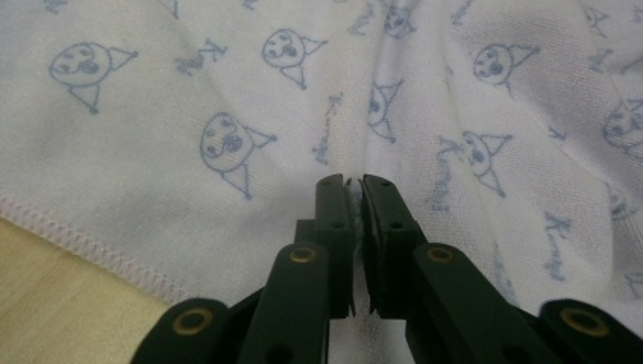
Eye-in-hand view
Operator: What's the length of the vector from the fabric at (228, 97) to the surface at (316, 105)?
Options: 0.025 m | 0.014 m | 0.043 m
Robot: 0.043 m
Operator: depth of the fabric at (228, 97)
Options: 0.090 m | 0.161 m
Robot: 0.161 m
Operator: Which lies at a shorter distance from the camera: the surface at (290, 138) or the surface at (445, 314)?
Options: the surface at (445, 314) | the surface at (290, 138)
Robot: the surface at (445, 314)
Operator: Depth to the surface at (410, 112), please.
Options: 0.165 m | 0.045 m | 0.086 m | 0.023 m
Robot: 0.165 m
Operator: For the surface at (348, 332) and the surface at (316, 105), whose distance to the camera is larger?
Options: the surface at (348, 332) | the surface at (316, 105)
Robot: the surface at (316, 105)
